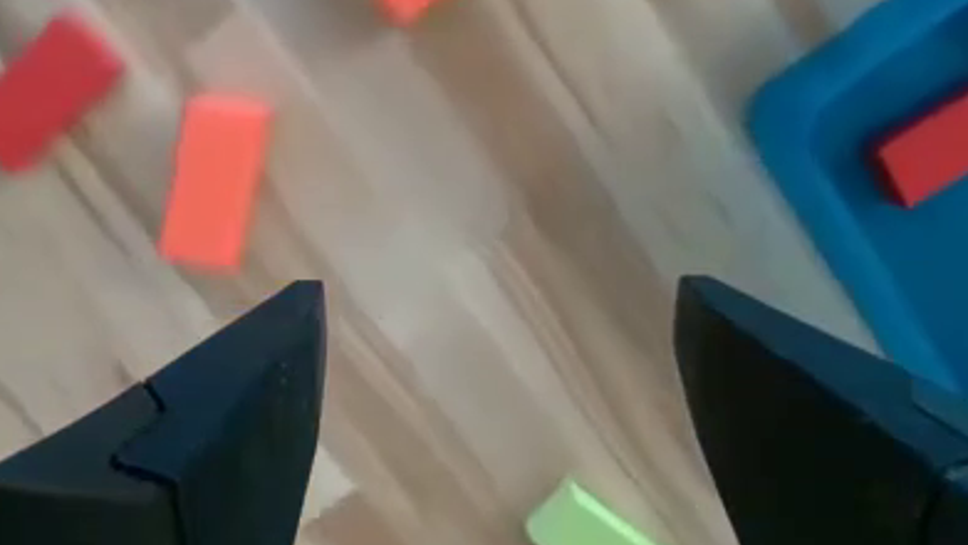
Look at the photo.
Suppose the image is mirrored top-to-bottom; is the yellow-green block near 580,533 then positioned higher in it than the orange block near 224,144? yes
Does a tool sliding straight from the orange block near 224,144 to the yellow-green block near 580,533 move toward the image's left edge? no
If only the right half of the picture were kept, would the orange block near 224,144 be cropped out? yes
